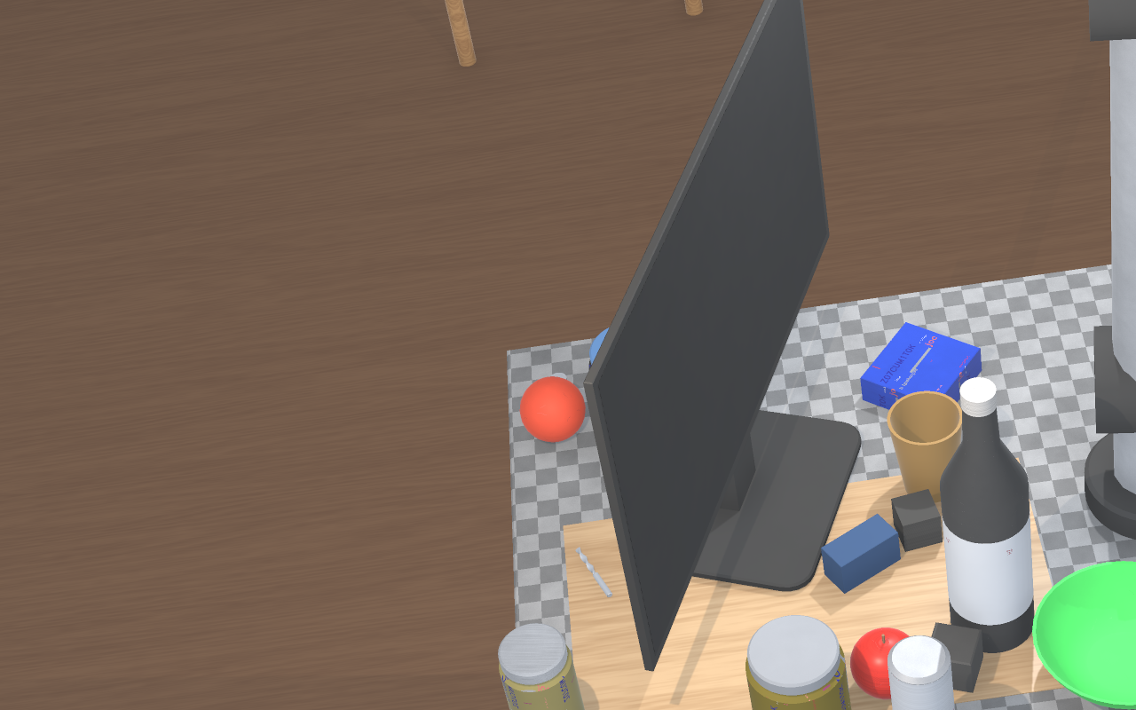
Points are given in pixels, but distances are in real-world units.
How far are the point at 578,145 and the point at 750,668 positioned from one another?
6.002 feet

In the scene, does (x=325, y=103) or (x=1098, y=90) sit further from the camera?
(x=325, y=103)

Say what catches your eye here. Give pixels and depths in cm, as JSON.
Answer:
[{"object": "box", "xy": [919, 366], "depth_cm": 249.9}, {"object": "cube", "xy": [917, 520], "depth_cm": 234.8}]

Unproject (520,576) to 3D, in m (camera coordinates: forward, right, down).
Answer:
(2.427, -0.046, 0.215)

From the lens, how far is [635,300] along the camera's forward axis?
2028 mm

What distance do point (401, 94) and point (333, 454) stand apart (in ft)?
2.63

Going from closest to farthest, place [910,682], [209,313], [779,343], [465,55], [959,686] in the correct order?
[910,682] → [959,686] → [779,343] → [209,313] → [465,55]

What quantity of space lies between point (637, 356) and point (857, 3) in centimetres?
210.9

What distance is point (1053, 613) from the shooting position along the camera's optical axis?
225.0 cm

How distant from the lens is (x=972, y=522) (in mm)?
2151

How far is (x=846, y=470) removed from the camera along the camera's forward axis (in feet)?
8.02

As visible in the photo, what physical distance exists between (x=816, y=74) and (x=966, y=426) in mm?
1884

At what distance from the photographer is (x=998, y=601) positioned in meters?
2.22

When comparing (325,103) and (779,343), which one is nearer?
(779,343)

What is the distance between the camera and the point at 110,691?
3.23 m

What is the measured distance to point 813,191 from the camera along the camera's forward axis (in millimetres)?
2492

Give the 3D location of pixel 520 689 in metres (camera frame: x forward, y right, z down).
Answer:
(2.159, -0.041, 0.288)

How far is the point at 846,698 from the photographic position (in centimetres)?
218.6
